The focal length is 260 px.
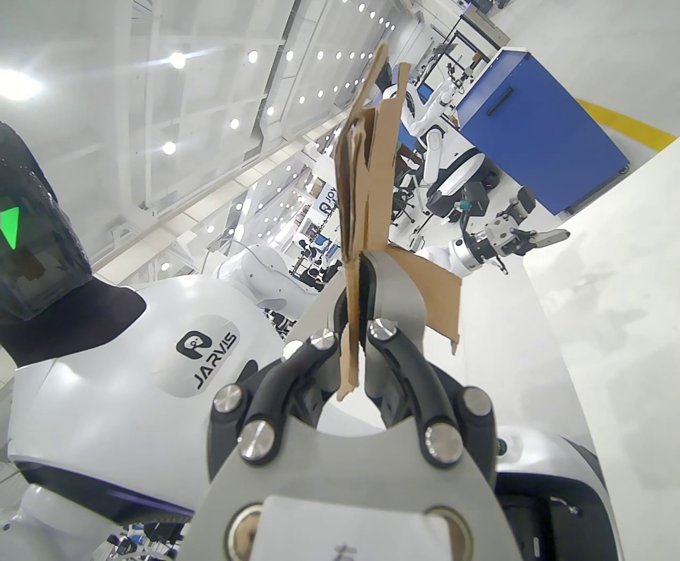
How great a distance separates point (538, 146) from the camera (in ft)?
4.005

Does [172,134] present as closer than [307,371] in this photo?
No

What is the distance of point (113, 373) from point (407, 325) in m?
0.307

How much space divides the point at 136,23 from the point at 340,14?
4313 mm

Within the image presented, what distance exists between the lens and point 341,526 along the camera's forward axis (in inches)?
1.76

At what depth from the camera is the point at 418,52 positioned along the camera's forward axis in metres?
5.319

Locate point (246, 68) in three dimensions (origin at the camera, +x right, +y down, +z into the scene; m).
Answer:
(-1.916, -3.778, 4.449)

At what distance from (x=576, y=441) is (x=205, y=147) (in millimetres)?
6163

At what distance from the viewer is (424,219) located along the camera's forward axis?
339.2cm

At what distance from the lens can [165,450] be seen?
0.737ft

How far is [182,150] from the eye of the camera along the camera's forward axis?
438.9 centimetres

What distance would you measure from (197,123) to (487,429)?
5.741 meters

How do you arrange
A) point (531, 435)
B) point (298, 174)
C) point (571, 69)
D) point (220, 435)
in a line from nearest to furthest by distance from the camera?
point (220, 435) < point (531, 435) < point (571, 69) < point (298, 174)

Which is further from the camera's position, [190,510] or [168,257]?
[168,257]

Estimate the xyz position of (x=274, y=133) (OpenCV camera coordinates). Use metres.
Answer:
(-1.767, -3.291, 5.838)

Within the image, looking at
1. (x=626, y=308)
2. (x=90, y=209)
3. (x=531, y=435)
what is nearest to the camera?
(x=626, y=308)

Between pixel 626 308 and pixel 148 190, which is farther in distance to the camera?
pixel 148 190

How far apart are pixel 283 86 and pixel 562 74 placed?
16.701 feet

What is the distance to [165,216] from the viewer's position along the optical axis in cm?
448.3

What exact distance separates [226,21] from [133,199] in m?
3.251

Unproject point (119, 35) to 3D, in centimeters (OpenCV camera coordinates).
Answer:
(-281.2, -287.9, 263.8)

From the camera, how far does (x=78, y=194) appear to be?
3.305m

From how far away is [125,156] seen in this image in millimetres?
3597
